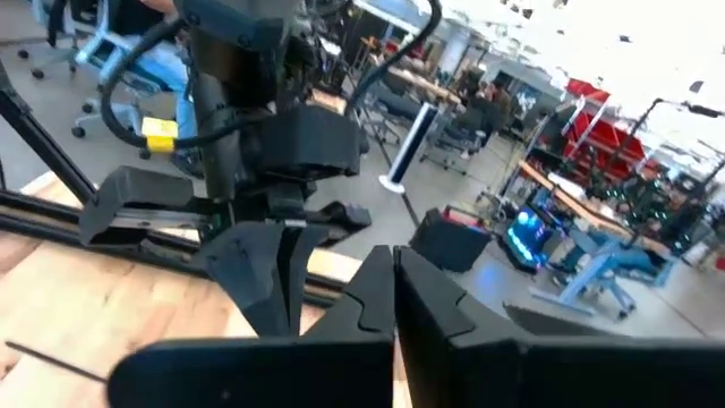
1. If I'm looking through this camera, how far away is point [619, 227] (meters)?
2.71 m
2. Distance from camera: which is greater, point [619, 52] or point [354, 201]?
point [619, 52]
3. Camera distance of point [606, 95] (meters)?
3.95 m
4. How far is point [485, 132] from where the picture was taken (meters)?
4.59 m
5. Tell me if point [690, 209] is beyond 2 m from the camera.
yes
6. what depth is point [224, 27] at
(Unit: meters)
0.21 m
7. Q: distance between point [606, 95] and point [485, 132] (meters)?
1.32 m
